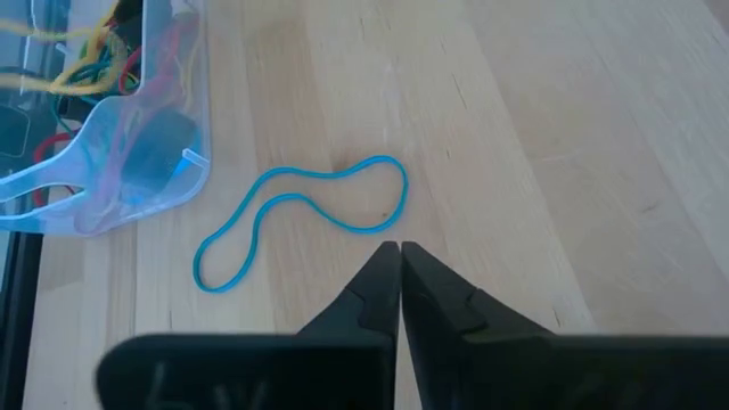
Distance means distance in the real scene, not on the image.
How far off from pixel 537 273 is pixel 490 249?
0.021 meters

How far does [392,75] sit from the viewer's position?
0.679 ft

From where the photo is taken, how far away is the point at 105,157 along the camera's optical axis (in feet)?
0.570

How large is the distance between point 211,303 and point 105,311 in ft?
0.264

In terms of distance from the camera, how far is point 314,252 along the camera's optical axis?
0.191 metres

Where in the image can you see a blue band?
(300, 197)

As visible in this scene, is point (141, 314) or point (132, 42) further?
point (132, 42)

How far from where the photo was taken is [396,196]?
18.5cm

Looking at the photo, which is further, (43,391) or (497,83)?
(43,391)

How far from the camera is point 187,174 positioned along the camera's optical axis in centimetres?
22.8

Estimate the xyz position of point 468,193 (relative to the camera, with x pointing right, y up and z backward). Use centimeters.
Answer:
(4.9, 0.6, -17.4)

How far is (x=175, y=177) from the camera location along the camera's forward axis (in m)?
0.225

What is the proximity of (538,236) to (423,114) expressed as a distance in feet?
0.272

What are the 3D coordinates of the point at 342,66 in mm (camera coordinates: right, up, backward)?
(-13, 83, -220)

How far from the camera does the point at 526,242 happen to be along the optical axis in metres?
0.160

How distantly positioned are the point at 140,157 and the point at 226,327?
0.334 feet

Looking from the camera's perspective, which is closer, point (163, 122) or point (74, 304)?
point (163, 122)

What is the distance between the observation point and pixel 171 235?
22.7 cm

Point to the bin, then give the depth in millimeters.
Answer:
(125, 136), 180 millimeters
